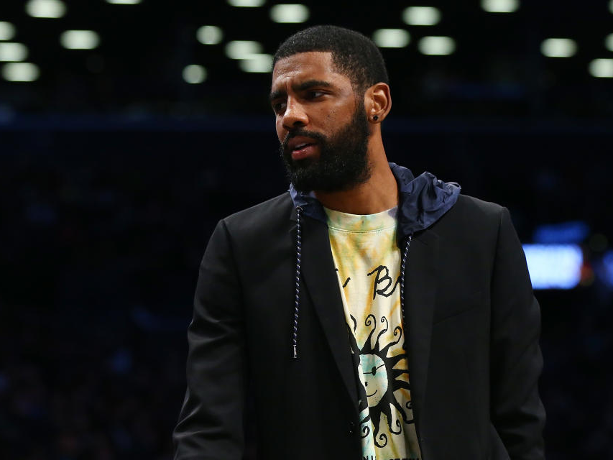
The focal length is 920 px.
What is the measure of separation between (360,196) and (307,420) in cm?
53

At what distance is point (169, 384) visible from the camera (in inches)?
408

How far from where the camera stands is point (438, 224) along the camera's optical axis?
7.03 ft

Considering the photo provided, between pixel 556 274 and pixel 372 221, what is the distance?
13.1 meters

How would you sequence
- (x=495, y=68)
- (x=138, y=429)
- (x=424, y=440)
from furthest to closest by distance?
(x=495, y=68) → (x=138, y=429) → (x=424, y=440)

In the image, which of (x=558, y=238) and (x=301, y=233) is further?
(x=558, y=238)

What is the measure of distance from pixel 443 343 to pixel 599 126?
497 inches

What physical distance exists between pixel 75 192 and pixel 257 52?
3.63 m

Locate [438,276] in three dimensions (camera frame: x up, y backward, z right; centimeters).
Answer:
(-10, -208, 30)

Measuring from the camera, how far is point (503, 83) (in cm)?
1419

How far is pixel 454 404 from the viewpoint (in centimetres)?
203

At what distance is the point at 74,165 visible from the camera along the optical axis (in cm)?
1328

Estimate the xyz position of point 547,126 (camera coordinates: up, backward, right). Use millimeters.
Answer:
(1533, -13693, 3580)

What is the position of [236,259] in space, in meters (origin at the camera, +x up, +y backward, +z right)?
(-0.07, -2.13, -0.16)

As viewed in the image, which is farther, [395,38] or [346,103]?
[395,38]

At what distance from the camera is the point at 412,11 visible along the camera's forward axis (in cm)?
1350

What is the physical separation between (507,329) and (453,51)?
12.9 m

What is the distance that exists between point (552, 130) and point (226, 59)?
5079 millimetres

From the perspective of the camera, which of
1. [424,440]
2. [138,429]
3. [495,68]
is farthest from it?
[495,68]

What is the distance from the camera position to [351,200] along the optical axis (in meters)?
2.15

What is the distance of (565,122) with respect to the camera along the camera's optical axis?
45.3 feet

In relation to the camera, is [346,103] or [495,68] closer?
[346,103]

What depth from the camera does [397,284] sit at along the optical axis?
2.11m
